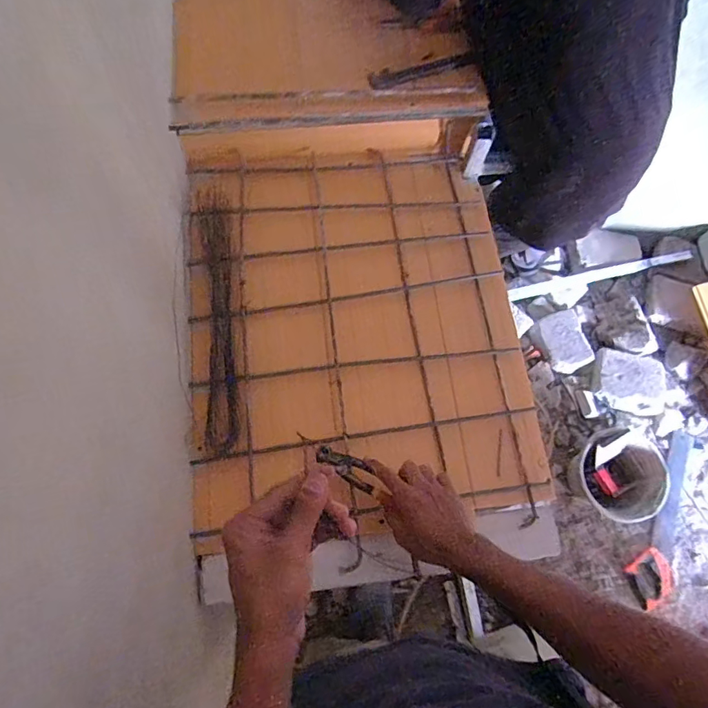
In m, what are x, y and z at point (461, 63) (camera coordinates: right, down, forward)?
(0.193, -0.524, 0.924)

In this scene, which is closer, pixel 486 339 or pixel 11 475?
pixel 11 475

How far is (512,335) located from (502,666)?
0.492 m

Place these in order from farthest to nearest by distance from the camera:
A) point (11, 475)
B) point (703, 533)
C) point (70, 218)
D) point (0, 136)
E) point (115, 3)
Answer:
point (703, 533)
point (115, 3)
point (70, 218)
point (0, 136)
point (11, 475)

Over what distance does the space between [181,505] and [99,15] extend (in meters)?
0.581

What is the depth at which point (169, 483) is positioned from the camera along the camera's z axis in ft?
2.048

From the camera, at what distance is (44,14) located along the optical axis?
0.446m

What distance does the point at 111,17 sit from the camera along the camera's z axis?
59.8cm

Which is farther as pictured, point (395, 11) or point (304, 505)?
point (395, 11)

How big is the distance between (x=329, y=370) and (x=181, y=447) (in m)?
0.248

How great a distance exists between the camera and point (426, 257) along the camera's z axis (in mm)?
894

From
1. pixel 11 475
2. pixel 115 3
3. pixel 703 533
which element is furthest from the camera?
pixel 703 533

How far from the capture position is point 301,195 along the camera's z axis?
90.2 centimetres

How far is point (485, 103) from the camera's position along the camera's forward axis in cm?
92.1

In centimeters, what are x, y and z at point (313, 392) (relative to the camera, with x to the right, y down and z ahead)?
(-6.3, 6.1, 76.8)

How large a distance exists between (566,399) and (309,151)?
1.158 metres

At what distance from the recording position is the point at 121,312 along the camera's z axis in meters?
0.539

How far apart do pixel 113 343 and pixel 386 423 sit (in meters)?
0.408

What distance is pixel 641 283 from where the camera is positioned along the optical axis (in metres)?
1.802

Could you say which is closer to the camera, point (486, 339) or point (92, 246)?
point (92, 246)

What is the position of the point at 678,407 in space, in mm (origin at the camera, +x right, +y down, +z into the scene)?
(1073, 180, 1636)

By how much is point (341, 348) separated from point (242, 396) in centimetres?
17.1

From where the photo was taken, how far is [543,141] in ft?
3.004
